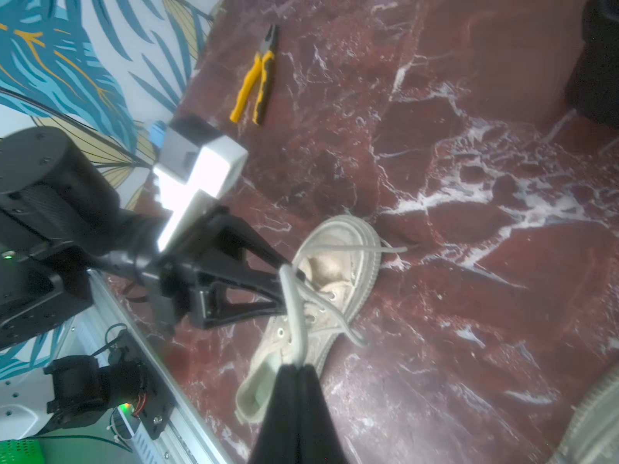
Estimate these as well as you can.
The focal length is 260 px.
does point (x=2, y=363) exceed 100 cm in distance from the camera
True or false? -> False.
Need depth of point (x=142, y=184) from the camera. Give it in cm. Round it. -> 64 cm.
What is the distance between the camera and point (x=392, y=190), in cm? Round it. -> 33 cm.
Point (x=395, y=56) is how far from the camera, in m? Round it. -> 0.36 m.
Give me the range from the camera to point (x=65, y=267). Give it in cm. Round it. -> 20 cm.
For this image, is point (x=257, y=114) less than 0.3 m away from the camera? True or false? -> False.
